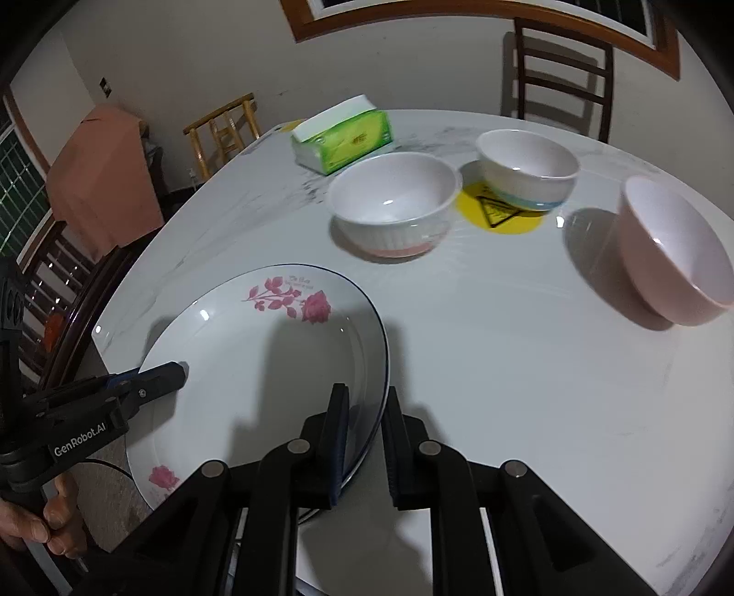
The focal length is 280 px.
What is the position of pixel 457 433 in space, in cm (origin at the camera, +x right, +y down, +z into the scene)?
(6.1, 7.5, 16.2)

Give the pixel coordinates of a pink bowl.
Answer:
(675, 257)

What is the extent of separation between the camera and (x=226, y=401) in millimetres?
152

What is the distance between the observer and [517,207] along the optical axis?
0.834ft

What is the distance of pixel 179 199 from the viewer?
78.65 inches

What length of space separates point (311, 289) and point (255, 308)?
0.150ft

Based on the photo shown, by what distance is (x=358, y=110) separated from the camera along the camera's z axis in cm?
33.8

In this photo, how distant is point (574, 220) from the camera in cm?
22.9

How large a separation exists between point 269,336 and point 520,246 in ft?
0.75

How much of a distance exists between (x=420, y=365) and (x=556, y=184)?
0.20 meters

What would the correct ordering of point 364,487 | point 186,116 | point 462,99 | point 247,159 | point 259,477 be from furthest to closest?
point 186,116 > point 462,99 > point 247,159 > point 364,487 > point 259,477

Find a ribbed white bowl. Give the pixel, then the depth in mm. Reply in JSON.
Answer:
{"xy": [395, 202], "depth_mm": 274}

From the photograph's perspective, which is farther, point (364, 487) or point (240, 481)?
point (364, 487)

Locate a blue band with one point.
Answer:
(541, 205)

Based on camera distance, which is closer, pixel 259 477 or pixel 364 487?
pixel 259 477

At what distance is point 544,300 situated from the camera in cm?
19.4

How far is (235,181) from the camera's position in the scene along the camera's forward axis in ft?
1.52

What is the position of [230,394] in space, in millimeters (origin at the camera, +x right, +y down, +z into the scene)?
(-80, 47, 154)

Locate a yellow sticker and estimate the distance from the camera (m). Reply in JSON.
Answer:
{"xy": [496, 211], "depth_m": 0.257}

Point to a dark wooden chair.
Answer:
[564,78]

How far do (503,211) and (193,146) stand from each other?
147.0cm

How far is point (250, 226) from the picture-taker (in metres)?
0.35
